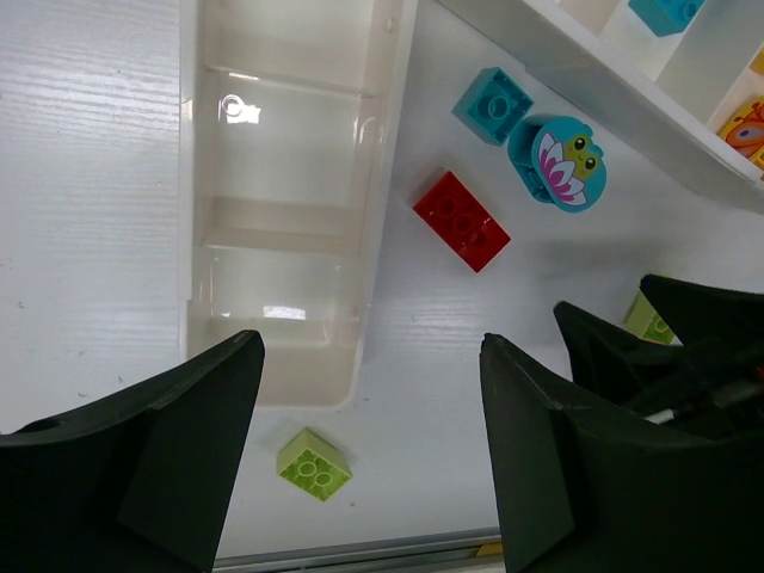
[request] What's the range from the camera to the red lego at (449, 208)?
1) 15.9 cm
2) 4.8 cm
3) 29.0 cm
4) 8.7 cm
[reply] 3
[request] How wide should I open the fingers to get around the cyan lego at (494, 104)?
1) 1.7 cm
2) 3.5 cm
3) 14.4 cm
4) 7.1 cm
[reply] 2
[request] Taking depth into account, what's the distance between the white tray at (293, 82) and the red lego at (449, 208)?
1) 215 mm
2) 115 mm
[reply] 2
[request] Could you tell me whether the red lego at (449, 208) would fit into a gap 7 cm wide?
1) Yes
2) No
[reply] 1
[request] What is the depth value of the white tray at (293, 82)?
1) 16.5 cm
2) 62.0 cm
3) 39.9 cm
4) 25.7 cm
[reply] 4
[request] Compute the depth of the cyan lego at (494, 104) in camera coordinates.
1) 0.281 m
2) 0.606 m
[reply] 1
